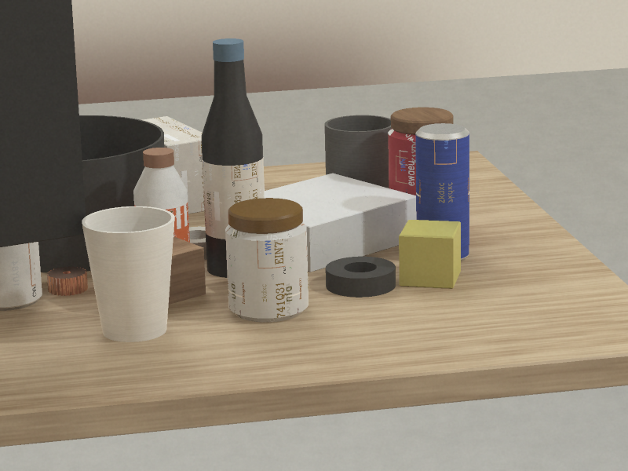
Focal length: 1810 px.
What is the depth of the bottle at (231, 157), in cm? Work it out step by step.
Physical size ≈ 5.9 cm
Edges: (202, 159), (262, 156)
Size in pixels = √((262 - 202)² + (159 - 156)²) = 60 px
Distance = focal length × physical size / size in pixels = 1810 × 5.9 / 60 = 178.0 cm
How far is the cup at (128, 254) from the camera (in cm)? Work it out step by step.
Physical size ≈ 12.6 cm
Edges: (128, 206), (128, 341)
Size in pixels = 341 - 206 = 135 px
Distance = focal length × physical size / size in pixels = 1810 × 12.6 / 135 = 168.9 cm
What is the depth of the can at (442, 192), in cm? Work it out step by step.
Physical size ≈ 5.2 cm
Edges: (416, 192), (469, 192)
Size in pixels = 469 - 416 = 53 px
Distance = focal length × physical size / size in pixels = 1810 × 5.2 / 53 = 177.6 cm
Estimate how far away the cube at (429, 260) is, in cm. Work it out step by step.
Physical size ≈ 6.8 cm
Edges: (429, 220), (429, 287)
Size in pixels = 287 - 220 = 67 px
Distance = focal length × physical size / size in pixels = 1810 × 6.8 / 67 = 183.7 cm
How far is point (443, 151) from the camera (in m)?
1.770
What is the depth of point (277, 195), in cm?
188.9
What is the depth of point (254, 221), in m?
1.629
